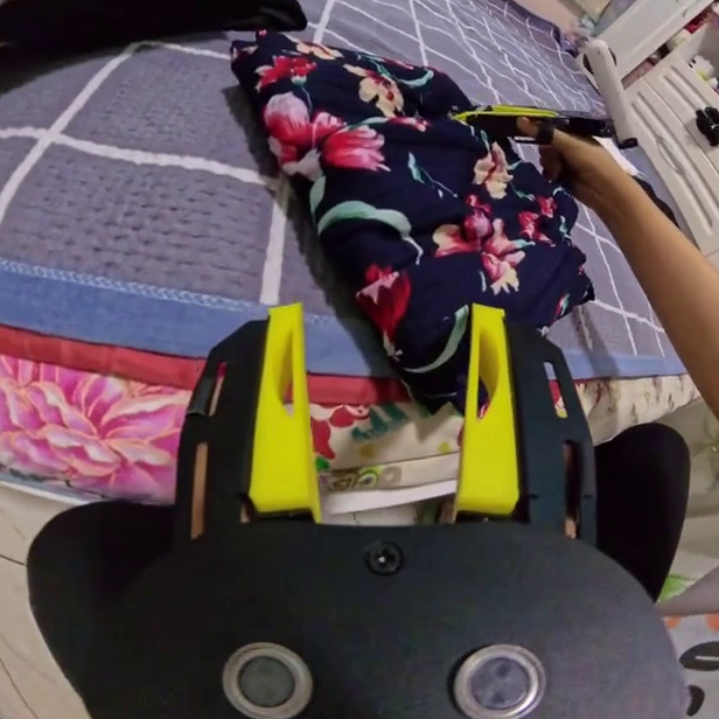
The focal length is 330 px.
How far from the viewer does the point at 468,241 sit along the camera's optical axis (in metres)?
0.20

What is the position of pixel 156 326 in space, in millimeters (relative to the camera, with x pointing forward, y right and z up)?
(158, -109, 14)

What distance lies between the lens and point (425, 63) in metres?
0.37

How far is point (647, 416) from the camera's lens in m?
0.41

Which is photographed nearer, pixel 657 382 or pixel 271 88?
pixel 271 88

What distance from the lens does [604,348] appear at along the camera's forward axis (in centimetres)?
34.5

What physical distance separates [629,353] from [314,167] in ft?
1.61

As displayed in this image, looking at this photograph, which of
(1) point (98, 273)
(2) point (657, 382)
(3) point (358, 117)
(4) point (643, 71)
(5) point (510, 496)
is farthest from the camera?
(4) point (643, 71)

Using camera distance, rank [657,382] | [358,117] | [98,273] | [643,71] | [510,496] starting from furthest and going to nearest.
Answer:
[643,71] > [657,382] > [358,117] > [98,273] > [510,496]

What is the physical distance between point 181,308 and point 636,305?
0.67 metres

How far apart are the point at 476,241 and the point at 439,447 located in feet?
0.47

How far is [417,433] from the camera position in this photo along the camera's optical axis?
21.5cm

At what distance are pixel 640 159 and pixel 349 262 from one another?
1736mm

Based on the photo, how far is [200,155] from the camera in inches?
7.40

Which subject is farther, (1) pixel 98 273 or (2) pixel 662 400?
(2) pixel 662 400

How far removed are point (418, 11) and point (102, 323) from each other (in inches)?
34.44

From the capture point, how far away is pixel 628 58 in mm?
815

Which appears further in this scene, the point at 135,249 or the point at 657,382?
the point at 657,382

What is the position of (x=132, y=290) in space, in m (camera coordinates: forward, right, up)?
(0.155, -0.126, 0.033)

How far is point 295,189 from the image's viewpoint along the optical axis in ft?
0.69

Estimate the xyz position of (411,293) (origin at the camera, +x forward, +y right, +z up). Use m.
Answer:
(0.173, 0.028, 0.035)

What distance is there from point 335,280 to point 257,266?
5.2 cm

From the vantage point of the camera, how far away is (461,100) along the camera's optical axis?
329 mm
